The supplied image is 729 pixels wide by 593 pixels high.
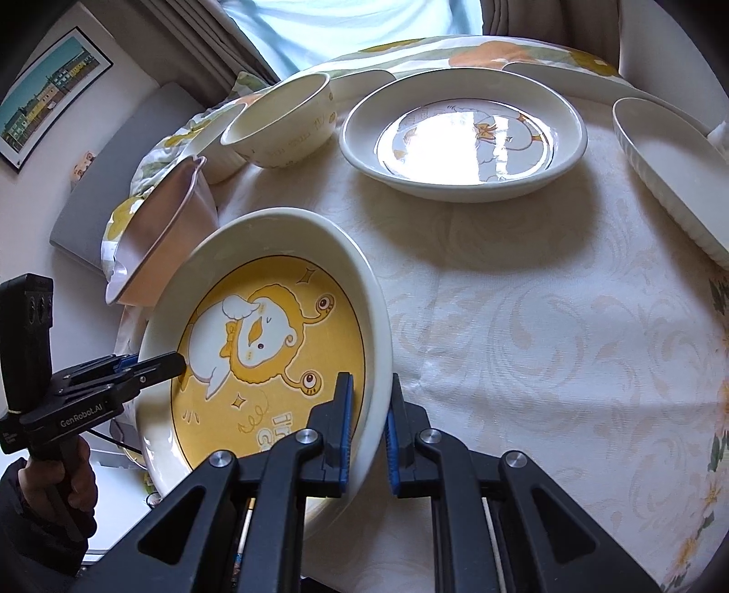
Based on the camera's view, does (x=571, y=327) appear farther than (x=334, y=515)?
Yes

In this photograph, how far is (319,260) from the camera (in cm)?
15.3

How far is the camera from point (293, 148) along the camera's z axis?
0.637 feet

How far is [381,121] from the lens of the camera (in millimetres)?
194

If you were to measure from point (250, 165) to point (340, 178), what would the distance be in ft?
0.473

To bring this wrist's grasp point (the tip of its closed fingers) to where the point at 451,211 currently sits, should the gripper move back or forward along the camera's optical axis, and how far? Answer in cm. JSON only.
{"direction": "forward", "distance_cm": 2.0}

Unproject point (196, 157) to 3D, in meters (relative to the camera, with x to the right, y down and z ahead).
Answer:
(-0.165, -0.149, 0.207)

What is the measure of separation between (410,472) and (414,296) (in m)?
0.088

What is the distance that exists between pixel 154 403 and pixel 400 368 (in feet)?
0.594

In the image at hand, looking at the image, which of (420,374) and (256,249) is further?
(256,249)

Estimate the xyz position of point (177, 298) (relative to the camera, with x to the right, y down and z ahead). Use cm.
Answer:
(-14.3, -0.9, 17.8)

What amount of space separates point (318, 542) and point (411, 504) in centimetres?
5.5

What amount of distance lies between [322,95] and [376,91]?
0.048 m

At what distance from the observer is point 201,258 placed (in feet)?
0.567

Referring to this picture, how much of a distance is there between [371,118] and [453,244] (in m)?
0.136

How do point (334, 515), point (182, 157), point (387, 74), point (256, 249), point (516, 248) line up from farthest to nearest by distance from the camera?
point (182, 157), point (387, 74), point (256, 249), point (516, 248), point (334, 515)

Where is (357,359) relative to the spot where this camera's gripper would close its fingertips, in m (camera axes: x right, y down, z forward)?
(-0.005, -0.013, 0.000)

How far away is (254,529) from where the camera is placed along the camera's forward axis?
44 mm

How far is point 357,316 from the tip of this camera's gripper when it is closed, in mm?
34

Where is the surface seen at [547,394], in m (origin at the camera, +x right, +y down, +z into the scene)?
(0.078, 0.036, 0.098)

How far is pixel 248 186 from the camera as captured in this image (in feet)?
0.808

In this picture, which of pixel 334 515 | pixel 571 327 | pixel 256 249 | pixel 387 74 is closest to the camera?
pixel 334 515

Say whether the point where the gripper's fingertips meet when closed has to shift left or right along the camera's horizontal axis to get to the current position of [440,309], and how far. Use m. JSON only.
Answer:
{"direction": "right", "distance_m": 0.035}

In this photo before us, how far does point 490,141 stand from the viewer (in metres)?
0.160

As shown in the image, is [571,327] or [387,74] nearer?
[571,327]

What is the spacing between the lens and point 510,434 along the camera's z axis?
0.322 feet

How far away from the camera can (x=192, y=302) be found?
18.4 centimetres
